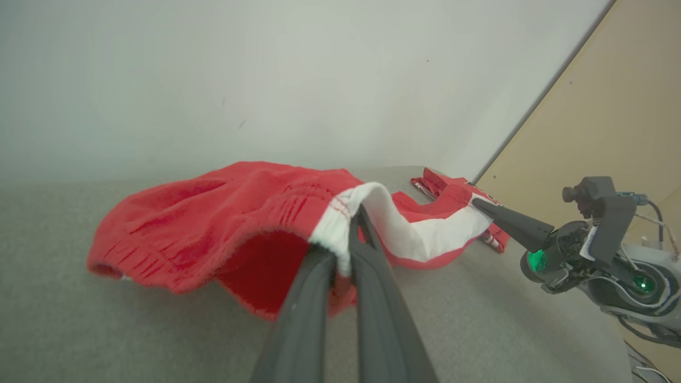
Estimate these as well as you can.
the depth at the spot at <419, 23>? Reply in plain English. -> The spot at <419, 23> sits 0.519 m from the camera.
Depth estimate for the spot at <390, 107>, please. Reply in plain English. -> From the lens, the spot at <390, 107> is about 0.610 m away.
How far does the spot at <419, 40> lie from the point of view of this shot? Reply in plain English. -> Judging by eye, the spot at <419, 40> is 0.544 m from the camera.
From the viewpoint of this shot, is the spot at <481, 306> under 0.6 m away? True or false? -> true
